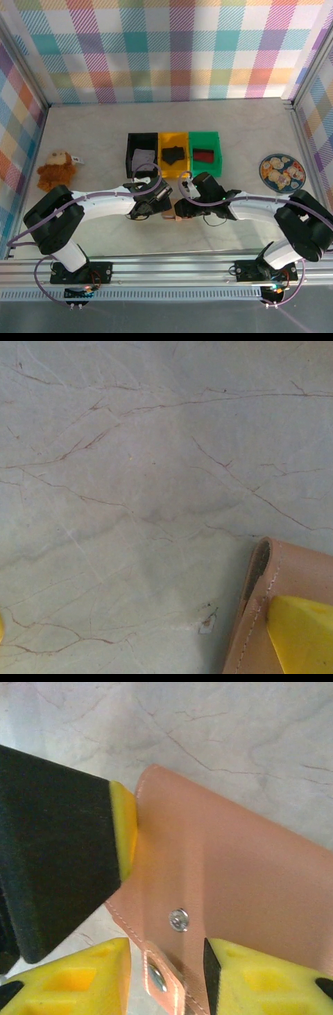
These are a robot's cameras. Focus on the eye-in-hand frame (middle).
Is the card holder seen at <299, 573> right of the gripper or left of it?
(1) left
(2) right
(2) right
